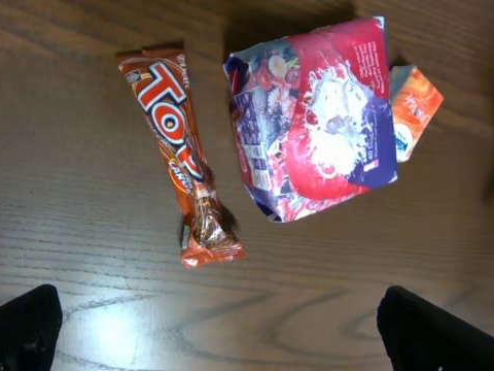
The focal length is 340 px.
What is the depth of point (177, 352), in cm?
30.7
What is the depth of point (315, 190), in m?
0.25
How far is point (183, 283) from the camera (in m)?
0.30
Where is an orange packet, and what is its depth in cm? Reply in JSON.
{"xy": [152, 68], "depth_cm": 23.4}
